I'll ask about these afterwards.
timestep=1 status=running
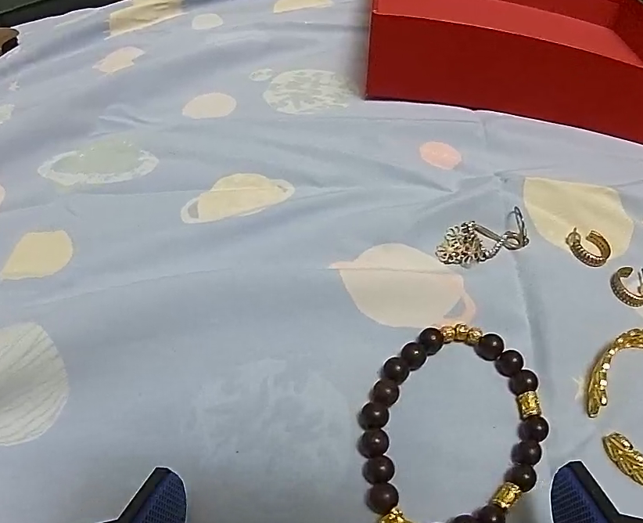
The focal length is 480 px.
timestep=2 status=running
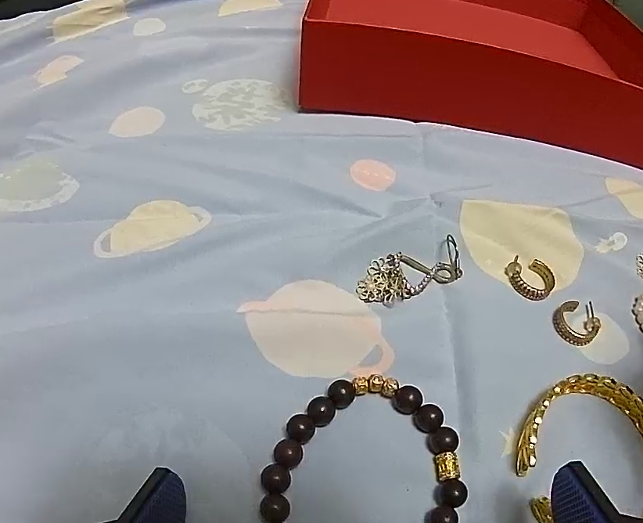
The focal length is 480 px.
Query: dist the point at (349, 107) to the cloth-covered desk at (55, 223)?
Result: 5.7 in
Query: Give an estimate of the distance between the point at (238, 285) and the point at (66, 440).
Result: 3.0 in
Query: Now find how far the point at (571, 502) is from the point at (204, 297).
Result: 5.0 in
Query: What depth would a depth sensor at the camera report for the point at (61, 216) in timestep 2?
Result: 7.3 in
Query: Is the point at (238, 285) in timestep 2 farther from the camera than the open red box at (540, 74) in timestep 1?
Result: no
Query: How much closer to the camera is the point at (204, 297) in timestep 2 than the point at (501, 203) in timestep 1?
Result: 1.4 in
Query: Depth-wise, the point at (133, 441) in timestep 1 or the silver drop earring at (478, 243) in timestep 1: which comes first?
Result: the point at (133, 441) in timestep 1
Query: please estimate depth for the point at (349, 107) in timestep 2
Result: 9.1 in
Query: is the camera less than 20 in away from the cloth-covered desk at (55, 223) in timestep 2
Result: yes
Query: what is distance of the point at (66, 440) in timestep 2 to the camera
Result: 4.9 in
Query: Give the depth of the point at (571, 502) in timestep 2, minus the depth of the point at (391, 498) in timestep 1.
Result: -0.9 in
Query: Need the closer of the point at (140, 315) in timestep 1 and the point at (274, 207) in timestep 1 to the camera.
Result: the point at (140, 315) in timestep 1
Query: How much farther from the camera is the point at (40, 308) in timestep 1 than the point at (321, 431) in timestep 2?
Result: 1.0 in
